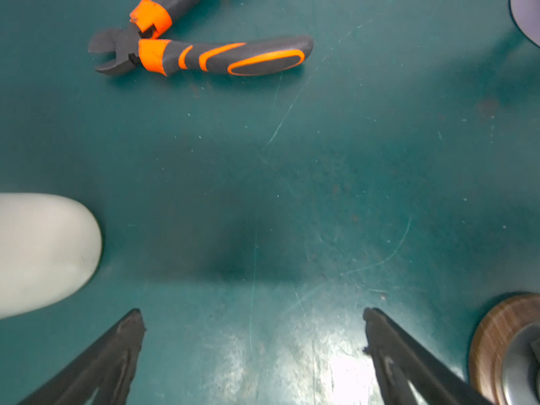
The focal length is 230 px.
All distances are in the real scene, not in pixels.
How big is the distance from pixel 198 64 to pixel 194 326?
6.49 inches

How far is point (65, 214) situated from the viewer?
0.125m

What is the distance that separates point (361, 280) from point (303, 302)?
41mm

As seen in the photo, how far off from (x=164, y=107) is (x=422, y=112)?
190 millimetres

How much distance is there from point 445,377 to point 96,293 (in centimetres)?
18.2

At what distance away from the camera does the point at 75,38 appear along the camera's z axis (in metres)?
0.160

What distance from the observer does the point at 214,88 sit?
164 millimetres

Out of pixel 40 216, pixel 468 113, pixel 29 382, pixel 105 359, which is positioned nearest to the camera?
pixel 105 359

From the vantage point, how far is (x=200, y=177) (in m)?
0.157

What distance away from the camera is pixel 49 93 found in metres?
0.155

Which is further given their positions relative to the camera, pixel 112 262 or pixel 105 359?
pixel 112 262

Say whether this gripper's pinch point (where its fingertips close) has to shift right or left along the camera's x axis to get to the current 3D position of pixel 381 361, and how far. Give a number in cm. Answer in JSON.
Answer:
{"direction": "right", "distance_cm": 4.9}

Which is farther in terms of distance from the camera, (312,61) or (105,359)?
(312,61)

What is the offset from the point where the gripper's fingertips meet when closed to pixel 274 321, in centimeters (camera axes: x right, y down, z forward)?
(1.0, 2.4, 5.7)

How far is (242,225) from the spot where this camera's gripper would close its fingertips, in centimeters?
7.1

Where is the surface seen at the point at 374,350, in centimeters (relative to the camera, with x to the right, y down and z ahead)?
(4.1, 5.5, 9.4)

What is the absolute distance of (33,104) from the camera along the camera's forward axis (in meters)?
0.154

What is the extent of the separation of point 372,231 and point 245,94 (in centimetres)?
12.9

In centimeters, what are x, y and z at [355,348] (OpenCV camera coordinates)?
(5.5, 8.8, 15.4)

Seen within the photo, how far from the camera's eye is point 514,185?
17.4cm

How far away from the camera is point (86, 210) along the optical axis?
0.144m

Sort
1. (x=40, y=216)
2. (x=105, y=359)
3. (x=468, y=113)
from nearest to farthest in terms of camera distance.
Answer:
(x=105, y=359) < (x=40, y=216) < (x=468, y=113)

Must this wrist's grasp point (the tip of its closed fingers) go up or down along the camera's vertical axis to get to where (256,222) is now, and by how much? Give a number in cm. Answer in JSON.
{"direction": "up", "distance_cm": 3.6}

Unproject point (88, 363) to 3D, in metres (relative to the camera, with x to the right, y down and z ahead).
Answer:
(-0.053, 0.044, 0.063)

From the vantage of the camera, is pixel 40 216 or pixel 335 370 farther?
pixel 335 370

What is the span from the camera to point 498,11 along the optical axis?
187 millimetres

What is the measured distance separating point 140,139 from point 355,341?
196mm
